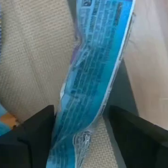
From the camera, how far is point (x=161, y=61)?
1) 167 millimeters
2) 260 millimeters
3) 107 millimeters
3) 107 millimeters
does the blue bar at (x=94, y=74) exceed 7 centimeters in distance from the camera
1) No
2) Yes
2) Yes
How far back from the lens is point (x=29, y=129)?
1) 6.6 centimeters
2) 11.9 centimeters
1) 6.6 centimeters
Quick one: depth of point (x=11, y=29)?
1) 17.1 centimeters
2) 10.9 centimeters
2) 10.9 centimeters
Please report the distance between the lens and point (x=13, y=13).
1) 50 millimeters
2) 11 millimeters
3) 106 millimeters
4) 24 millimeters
3) 106 millimeters
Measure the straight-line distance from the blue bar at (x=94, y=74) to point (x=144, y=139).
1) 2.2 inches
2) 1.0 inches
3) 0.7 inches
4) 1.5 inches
4) 1.5 inches
